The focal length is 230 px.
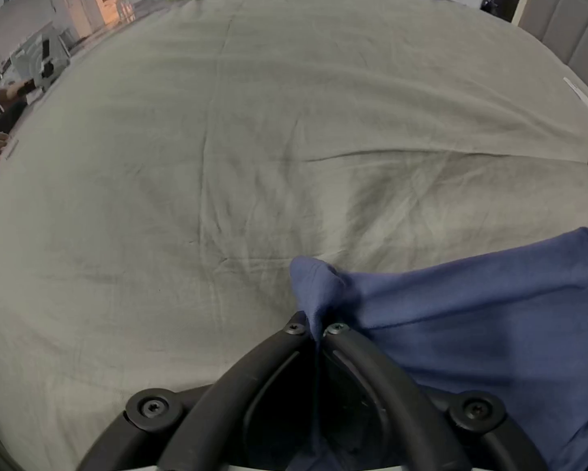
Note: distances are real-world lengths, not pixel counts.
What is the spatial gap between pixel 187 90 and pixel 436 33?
13.67 inches

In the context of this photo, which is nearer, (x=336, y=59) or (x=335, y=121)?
(x=335, y=121)

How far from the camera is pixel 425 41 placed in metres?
0.185

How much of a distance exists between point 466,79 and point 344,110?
0.157 meters

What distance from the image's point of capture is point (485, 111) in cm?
13.4

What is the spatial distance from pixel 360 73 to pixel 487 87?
151 millimetres

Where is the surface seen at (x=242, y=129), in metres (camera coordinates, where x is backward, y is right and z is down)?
(-0.143, -0.036, -0.070)

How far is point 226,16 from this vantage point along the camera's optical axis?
0.241 meters

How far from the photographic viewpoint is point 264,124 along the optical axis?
0.142 metres

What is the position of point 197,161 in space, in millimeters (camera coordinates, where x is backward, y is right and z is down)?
(-145, -67, -49)

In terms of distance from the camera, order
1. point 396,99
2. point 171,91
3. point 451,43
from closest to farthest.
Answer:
1. point 396,99
2. point 171,91
3. point 451,43

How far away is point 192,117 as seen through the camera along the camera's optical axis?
0.144 m

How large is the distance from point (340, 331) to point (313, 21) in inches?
13.05

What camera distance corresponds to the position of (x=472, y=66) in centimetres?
16.5

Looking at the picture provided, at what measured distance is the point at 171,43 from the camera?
0.217m

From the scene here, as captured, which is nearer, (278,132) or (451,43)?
(278,132)

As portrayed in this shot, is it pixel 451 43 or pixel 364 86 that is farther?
pixel 451 43

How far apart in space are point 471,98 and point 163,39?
416mm

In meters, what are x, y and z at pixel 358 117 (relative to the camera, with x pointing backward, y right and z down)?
(-0.136, 0.042, -0.079)

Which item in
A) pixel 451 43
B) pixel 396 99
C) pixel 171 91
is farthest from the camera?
pixel 451 43

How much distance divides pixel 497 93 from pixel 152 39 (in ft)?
1.635

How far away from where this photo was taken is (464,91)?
0.470 ft

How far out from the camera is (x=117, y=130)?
0.149m
